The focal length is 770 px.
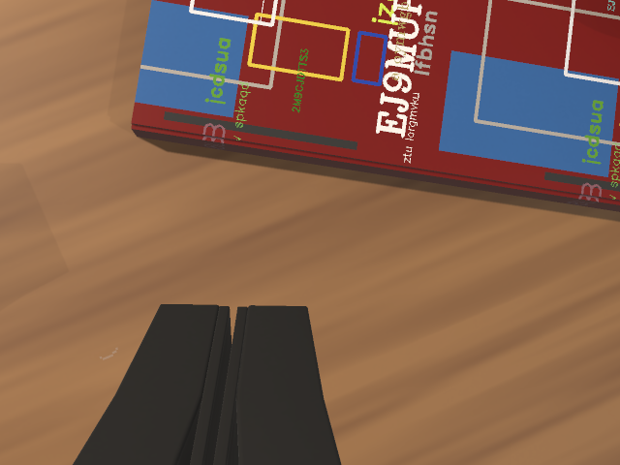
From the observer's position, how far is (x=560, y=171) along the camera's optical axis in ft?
0.563

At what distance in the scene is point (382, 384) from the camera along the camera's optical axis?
174 mm

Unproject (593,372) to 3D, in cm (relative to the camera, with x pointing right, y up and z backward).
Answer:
(6.6, -3.3, -17.8)

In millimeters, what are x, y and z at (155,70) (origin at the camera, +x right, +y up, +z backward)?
(-33, 35, -167)

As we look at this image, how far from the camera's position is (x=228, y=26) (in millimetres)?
168

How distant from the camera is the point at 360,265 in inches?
6.94

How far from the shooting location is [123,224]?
0.173m

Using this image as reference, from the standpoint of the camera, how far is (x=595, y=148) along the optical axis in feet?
0.566

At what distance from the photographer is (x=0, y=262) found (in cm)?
17.0

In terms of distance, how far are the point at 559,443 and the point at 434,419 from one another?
3.0 cm

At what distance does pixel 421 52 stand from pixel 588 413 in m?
0.091

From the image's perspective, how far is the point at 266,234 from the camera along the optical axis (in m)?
0.175

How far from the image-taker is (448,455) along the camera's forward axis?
174 mm

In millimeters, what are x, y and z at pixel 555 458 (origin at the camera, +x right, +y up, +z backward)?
(56, -52, -176)
